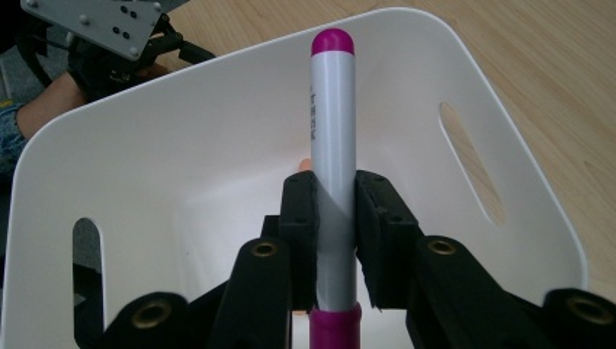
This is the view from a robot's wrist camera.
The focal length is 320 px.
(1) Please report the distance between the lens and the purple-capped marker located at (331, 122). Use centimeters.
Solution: 9.2
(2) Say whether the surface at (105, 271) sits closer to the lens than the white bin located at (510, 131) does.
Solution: No.
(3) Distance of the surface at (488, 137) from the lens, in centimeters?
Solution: 16.6
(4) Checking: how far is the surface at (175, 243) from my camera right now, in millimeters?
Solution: 287
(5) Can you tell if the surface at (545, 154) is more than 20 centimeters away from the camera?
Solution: Yes.
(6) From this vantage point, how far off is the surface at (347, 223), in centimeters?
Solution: 9.4
